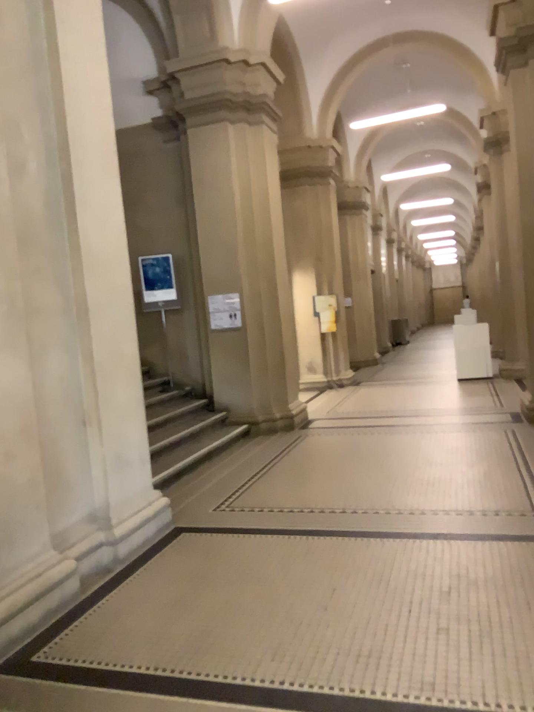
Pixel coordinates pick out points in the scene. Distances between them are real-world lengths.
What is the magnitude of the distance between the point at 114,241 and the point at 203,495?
2.16 m

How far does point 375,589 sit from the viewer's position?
9.94 feet

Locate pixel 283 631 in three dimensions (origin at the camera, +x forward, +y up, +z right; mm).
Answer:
(2717, -1282, 72)

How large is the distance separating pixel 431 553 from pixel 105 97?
142 inches

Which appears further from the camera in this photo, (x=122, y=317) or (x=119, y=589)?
(x=122, y=317)

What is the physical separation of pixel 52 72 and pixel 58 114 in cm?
25

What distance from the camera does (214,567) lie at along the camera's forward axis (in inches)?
138

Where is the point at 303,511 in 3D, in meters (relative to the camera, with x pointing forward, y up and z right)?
(4.28, -1.15, 0.26)

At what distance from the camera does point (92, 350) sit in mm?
3779

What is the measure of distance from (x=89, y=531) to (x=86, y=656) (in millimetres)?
996

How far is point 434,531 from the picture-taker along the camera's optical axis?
12.3ft

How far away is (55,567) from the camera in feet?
10.3

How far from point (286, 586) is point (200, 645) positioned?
653 mm

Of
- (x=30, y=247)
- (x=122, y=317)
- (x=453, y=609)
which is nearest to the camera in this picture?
(x=453, y=609)

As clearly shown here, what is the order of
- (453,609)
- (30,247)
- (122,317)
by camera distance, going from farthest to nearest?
(122,317), (30,247), (453,609)

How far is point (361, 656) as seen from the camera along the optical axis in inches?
96.4

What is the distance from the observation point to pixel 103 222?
3891 mm

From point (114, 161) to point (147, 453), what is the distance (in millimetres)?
2069

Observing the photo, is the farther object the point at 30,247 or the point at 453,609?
the point at 30,247

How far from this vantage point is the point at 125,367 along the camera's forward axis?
3.98m

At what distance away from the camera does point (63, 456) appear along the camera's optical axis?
3461 millimetres

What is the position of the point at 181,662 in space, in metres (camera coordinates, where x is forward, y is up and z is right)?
(2.54, -1.33, -0.38)
